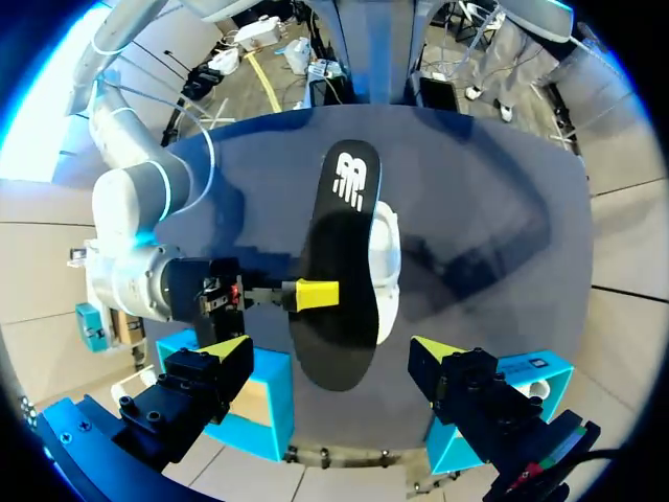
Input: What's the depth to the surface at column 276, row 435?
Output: 0.382 m
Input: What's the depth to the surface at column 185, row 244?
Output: 0.568 m
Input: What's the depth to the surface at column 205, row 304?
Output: 0.147 m
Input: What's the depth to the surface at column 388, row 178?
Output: 0.466 m
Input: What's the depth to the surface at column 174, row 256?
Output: 0.215 m
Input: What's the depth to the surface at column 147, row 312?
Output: 0.182 m
